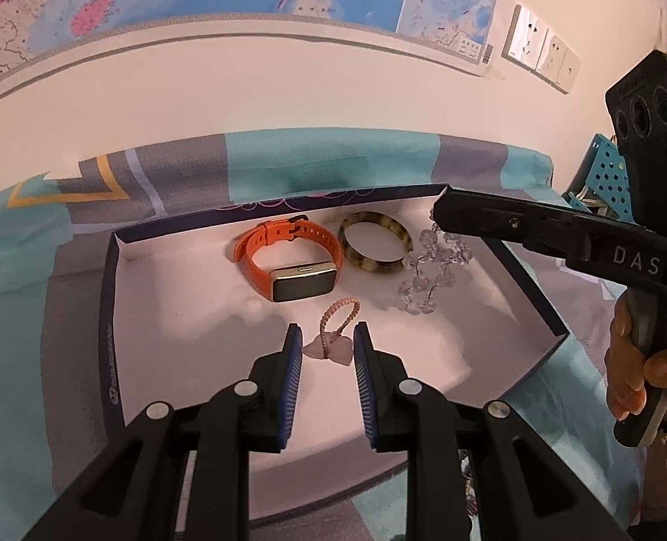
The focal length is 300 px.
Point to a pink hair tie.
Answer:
(338, 312)

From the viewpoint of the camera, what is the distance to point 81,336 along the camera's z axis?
13.4 centimetres

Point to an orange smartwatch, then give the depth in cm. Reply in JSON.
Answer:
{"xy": [295, 274], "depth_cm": 17.1}

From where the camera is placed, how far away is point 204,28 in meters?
0.154

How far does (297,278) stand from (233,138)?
0.152m

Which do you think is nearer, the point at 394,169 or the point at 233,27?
the point at 233,27

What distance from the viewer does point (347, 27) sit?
19.7 cm

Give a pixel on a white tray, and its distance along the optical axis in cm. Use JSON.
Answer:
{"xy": [106, 312], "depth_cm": 12.8}

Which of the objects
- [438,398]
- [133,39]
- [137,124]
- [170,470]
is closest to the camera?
[170,470]

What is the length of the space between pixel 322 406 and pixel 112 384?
11.2cm

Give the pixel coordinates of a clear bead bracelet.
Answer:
[434, 267]

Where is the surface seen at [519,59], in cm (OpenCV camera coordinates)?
(26.8, -29.4, 27.0)

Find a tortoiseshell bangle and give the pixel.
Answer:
[372, 265]

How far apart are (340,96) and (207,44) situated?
138 mm

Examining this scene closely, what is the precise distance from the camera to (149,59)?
6.00 inches

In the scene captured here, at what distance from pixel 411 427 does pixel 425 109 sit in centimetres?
34.0

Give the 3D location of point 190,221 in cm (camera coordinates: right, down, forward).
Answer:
(-9.8, -3.3, 18.4)

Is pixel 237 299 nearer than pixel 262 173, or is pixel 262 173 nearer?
pixel 237 299

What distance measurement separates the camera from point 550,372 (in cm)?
18.4

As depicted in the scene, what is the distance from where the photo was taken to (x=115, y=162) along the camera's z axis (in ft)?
0.620

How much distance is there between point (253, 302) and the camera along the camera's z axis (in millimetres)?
181

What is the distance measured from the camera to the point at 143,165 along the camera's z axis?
0.203m

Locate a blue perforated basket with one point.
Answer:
(611, 178)
